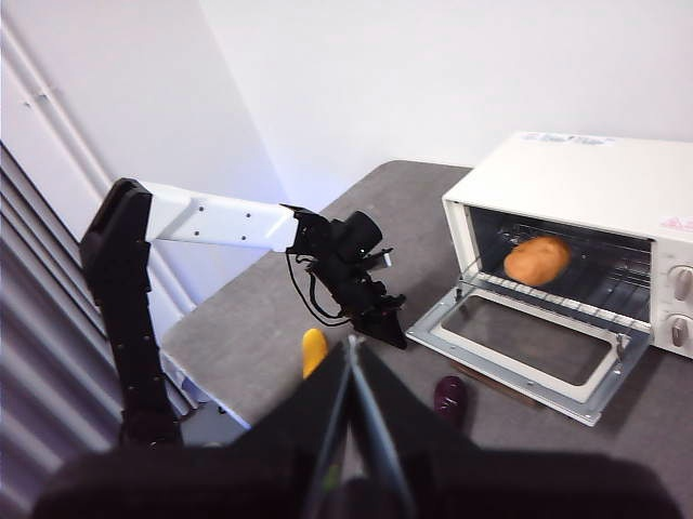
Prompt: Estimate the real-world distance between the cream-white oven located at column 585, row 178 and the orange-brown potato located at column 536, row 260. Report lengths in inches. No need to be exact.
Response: Roughly 5 inches

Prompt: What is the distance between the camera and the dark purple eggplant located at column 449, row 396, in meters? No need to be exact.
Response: Roughly 0.66 meters

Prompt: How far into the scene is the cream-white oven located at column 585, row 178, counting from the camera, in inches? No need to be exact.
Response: Roughly 26 inches

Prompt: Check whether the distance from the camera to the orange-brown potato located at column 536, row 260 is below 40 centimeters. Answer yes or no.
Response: No

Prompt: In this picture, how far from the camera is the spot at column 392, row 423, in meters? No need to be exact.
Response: Roughly 0.09 meters

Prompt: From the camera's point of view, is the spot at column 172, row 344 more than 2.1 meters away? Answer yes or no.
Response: No

